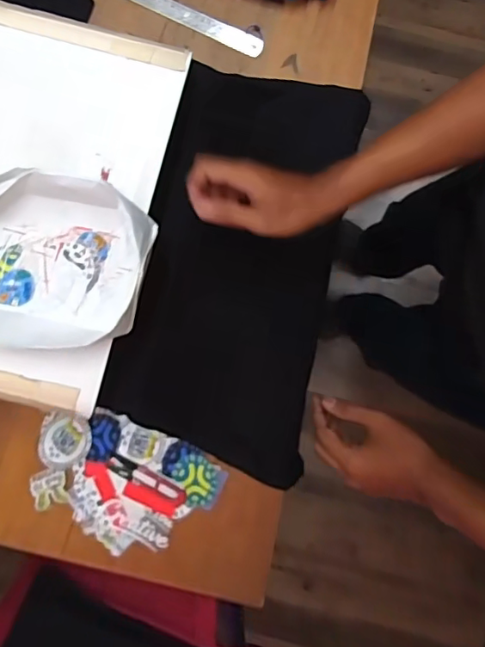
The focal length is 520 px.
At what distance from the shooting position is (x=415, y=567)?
1619 millimetres

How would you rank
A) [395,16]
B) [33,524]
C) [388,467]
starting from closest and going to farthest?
[388,467] → [33,524] → [395,16]

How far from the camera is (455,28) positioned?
4.729 ft

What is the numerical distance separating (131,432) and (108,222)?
0.298 meters

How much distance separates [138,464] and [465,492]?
14.72 inches

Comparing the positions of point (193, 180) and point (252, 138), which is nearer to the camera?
point (193, 180)

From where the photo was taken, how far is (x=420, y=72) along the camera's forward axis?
1436mm

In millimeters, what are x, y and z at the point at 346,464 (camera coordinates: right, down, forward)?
(113, 130, 644)

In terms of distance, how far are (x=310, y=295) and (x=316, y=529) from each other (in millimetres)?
984

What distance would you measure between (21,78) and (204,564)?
613 mm

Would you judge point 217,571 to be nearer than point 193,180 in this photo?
No

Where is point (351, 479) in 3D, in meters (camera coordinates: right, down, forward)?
(0.118, 0.145, 0.649)

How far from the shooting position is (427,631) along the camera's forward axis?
5.293ft

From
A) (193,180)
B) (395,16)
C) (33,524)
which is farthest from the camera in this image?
(395,16)

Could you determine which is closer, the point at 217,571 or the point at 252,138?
the point at 252,138

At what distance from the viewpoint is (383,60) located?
55.74 inches

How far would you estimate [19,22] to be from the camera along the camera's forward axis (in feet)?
1.663

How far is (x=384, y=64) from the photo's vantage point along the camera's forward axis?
1416mm

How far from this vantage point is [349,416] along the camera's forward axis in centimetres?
67.2

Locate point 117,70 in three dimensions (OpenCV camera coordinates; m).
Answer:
(-0.140, -0.281, 0.526)

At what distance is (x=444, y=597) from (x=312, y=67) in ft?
4.655

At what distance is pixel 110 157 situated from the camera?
0.535 metres

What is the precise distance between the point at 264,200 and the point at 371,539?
1299 millimetres
